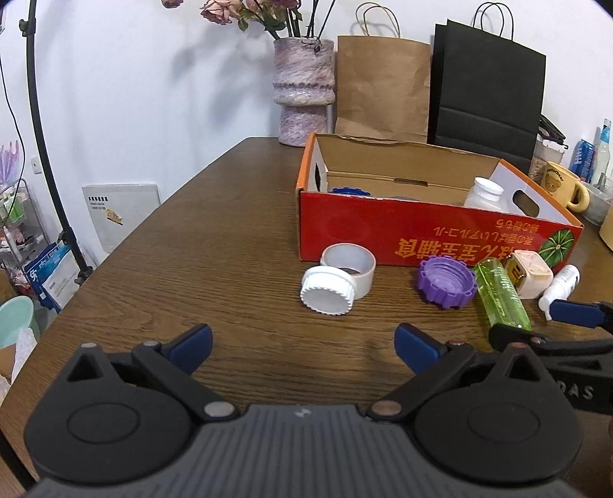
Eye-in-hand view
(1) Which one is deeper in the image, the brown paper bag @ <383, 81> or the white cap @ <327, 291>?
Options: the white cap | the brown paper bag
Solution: the brown paper bag
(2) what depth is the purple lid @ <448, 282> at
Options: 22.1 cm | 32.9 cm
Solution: 22.1 cm
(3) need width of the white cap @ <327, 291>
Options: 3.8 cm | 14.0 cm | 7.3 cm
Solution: 3.8 cm
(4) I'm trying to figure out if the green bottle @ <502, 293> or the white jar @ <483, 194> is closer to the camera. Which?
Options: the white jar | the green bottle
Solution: the green bottle
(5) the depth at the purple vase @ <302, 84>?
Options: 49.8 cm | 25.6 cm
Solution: 49.8 cm
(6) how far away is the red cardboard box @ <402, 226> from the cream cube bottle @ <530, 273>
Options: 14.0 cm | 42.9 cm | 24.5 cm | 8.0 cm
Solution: 14.0 cm
